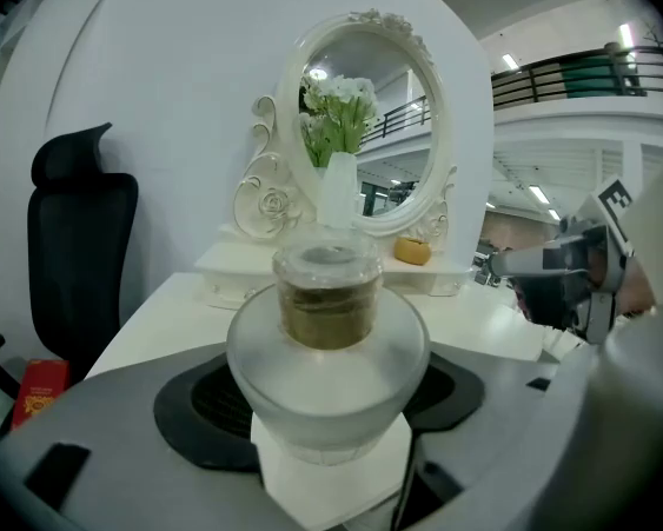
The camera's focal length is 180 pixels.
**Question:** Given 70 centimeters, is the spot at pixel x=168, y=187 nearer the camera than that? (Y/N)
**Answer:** Y.

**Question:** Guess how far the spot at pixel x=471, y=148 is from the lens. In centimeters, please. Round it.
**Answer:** 51 centimeters.

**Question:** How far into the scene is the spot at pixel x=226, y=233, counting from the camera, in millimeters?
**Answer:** 341 millimeters.

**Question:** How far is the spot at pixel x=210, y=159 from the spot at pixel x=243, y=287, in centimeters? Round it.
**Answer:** 34 centimeters.

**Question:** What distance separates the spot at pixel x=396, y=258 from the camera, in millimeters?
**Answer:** 458 millimeters.

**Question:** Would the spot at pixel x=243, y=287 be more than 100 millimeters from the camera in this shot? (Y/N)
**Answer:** Y.

